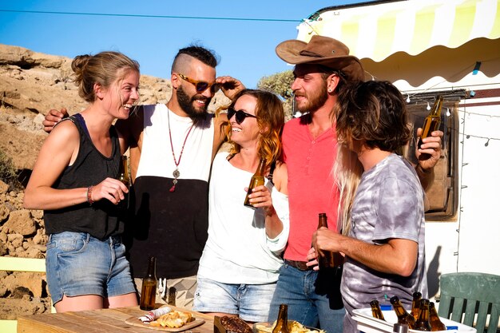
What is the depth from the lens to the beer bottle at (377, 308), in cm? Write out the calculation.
Edges: (374, 299), (381, 320)
Actual size across the view ≈ 9.8 cm
Apparent size = √((381 - 374)² + (320 - 299)²) = 22 px
Focal length ≈ 610 px
Distance from the camera = focal length · actual size / apparent size = 610 · 9.8 / 22 = 271.7 cm
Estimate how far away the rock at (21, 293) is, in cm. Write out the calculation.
Edges: (11, 295), (32, 292)
Actual size across the view ≈ 37.1 cm
Apparent size = √((32 - 11)² + (295 - 292)²) = 21 px
Distance from the camera = focal length · actual size / apparent size = 610 · 37.1 / 21 = 1077.7 cm
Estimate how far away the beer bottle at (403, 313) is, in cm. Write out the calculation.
Edges: (390, 299), (413, 328)
Actual size across the view ≈ 16.7 cm
Apparent size = √((413 - 390)² + (328 - 299)²) = 37 px
Distance from the camera = focal length · actual size / apparent size = 610 · 16.7 / 37 = 275.3 cm
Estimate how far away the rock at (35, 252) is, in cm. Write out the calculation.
Edges: (25, 252), (43, 252)
Actual size across the view ≈ 34.3 cm
Apparent size = 43 - 25 = 18 px
Distance from the camera = focal length · actual size / apparent size = 610 · 34.3 / 18 = 1162.4 cm
